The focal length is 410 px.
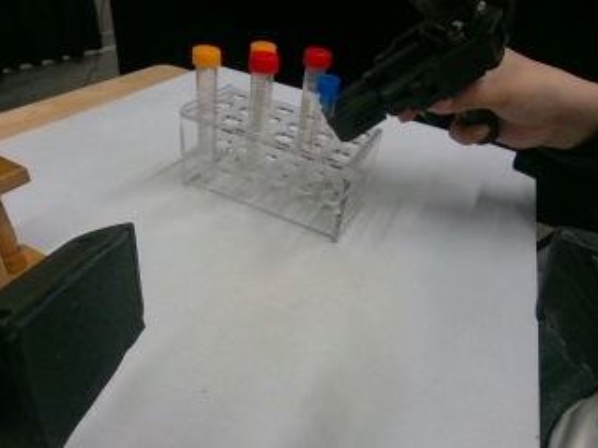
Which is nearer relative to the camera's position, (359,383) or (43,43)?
(359,383)

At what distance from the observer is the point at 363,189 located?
0.38 m

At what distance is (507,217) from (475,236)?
0.06 m

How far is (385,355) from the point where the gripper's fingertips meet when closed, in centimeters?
16.4

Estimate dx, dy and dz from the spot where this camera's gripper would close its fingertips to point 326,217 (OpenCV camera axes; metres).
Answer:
(0.013, -0.013, 0.238)

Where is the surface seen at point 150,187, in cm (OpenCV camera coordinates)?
(-13.3, -3.3, 36.5)

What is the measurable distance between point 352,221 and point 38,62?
7.891ft

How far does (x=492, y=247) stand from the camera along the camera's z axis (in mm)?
358

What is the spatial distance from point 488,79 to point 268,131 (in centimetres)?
17.0

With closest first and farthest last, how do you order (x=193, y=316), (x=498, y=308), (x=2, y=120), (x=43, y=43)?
(x=193, y=316) → (x=498, y=308) → (x=2, y=120) → (x=43, y=43)

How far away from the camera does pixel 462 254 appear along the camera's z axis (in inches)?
13.56

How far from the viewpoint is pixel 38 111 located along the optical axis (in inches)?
19.53

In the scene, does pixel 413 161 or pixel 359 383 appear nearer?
pixel 359 383

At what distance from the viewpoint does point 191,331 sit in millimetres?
250

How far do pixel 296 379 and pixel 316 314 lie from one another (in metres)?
0.05

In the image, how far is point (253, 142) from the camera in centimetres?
32.7

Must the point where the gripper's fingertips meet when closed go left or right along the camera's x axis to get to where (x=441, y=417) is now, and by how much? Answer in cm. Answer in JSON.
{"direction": "right", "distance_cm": 7.0}

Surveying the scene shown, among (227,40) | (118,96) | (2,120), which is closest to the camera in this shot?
(2,120)

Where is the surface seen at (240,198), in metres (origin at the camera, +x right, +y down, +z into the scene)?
(-0.052, -0.022, 0.361)

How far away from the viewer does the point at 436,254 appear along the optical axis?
1.116ft

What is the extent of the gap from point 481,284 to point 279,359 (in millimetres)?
175

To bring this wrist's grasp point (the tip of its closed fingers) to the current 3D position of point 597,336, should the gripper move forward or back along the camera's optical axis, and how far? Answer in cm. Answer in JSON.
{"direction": "back", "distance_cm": 4.0}

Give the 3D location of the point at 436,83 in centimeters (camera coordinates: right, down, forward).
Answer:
(9.6, -9.8, 28.2)

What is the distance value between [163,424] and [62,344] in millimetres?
165

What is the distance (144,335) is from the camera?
24.3cm

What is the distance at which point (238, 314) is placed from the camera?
0.26m

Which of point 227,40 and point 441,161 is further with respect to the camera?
point 227,40
